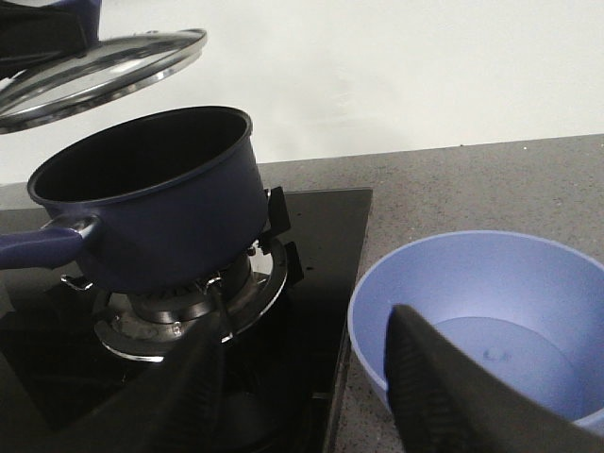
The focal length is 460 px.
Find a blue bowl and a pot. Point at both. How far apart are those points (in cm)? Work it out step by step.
Blue bowl: at (516, 299), depth ≈ 31.4 cm
Pot: at (154, 202), depth ≈ 29.6 cm
Gap across the image ≈ 24.8 cm
Depth gap = 31.4 − 29.6 = 1.8 cm
Straight-line distance = √(gap across the image² + depth gap²) = √(24.8² + 1.8²) = 24.9 cm
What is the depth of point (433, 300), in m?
0.333
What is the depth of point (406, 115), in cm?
58.3
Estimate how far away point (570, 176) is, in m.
0.482
